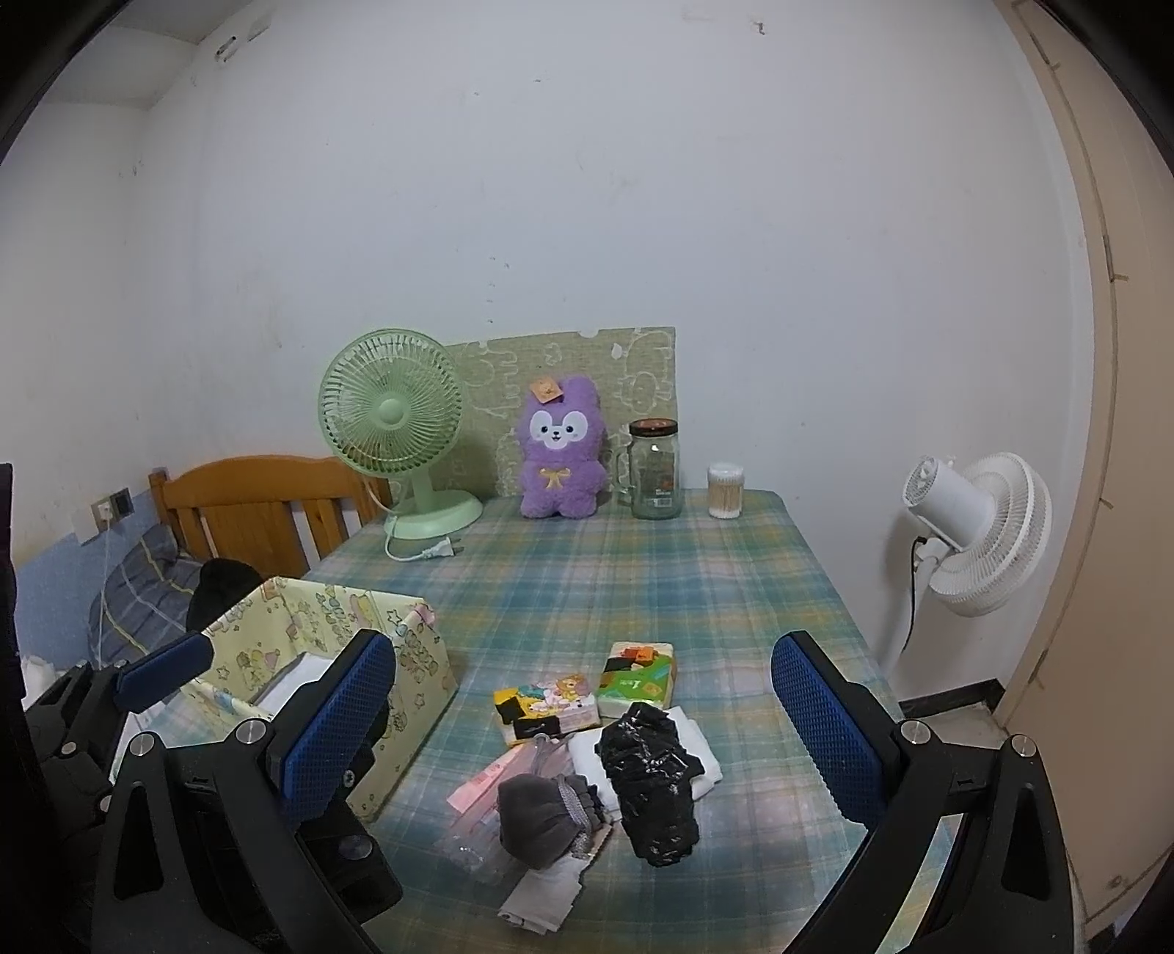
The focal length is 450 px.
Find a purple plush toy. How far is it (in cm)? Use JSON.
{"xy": [560, 435], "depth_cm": 67.9}
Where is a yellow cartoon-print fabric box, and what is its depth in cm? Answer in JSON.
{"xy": [283, 621], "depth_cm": 36.7}
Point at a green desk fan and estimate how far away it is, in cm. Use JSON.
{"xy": [389, 395], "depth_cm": 55.7}
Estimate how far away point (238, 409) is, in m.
0.823
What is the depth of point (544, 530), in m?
0.667
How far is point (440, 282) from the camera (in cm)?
68.7
